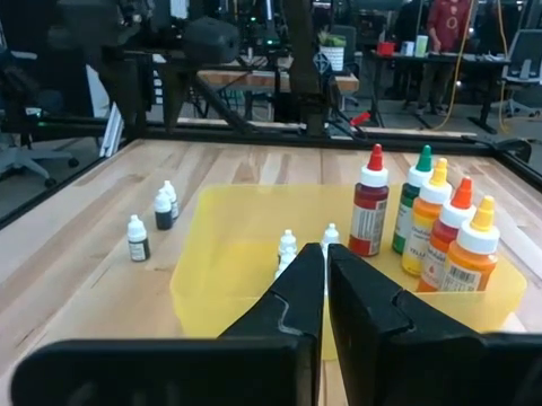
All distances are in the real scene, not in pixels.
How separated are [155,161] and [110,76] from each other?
0.927 feet

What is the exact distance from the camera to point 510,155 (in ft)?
2.250

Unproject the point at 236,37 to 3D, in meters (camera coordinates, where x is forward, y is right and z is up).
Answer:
(0.362, -0.033, 0.162)

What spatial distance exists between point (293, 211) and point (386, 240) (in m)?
0.114

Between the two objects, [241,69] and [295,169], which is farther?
[241,69]

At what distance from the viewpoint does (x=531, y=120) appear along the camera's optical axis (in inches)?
184.35

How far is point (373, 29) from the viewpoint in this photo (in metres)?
4.136

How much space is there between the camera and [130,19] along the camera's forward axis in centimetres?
32.7

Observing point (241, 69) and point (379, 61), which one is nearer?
point (241, 69)

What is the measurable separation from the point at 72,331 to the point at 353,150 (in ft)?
1.904

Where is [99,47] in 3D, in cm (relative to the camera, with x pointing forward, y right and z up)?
(36.1, -16.4, 14.9)

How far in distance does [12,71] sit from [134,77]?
1.580ft

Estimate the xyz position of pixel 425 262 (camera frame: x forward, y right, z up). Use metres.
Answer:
(0.322, 0.139, -0.053)

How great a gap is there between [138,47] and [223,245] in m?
0.219

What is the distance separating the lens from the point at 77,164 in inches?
110.92

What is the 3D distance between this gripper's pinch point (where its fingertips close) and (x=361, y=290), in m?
0.032

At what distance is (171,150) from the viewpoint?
710mm

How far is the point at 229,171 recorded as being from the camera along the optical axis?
0.619m

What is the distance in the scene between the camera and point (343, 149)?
741mm

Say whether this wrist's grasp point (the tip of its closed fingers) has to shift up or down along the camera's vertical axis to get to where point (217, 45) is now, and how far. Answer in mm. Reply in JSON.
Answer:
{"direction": "up", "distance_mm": 162}

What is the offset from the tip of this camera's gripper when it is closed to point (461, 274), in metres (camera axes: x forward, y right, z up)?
(0.155, 0.124, -0.035)

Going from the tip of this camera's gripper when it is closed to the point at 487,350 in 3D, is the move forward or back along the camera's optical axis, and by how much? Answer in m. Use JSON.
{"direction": "back", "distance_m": 0.074}

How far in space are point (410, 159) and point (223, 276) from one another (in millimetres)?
478

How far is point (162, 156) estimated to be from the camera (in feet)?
2.237

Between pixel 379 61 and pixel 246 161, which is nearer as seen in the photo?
pixel 246 161

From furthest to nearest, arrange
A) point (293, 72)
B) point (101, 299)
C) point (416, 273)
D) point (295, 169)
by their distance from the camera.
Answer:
point (293, 72) → point (295, 169) → point (416, 273) → point (101, 299)

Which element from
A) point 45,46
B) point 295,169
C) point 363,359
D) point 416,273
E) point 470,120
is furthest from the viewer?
point 470,120
